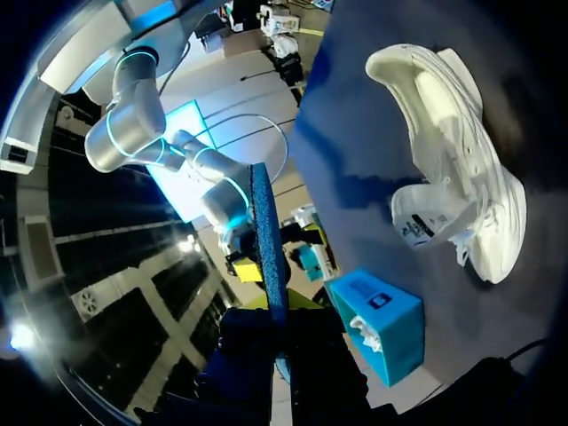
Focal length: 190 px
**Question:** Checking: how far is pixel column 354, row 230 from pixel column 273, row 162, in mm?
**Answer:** around 1758 mm

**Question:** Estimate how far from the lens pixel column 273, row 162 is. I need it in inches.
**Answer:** around 85.8 in

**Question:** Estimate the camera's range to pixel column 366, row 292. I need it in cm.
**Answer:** around 49.9 cm

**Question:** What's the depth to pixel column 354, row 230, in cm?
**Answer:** around 60.2 cm

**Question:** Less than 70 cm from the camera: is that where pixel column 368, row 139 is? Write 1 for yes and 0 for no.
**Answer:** 1

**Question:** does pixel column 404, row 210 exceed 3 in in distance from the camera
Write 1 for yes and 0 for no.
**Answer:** 1

